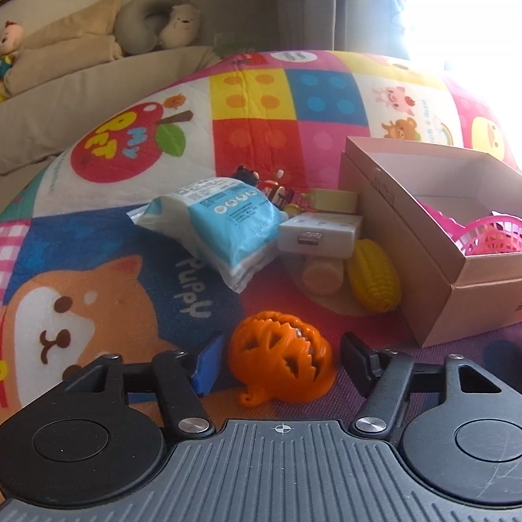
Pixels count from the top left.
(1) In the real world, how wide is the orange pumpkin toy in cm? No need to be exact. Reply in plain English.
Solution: I'd put it at 5 cm.
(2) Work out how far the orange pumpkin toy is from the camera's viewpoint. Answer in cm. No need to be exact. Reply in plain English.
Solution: The depth is 12 cm.
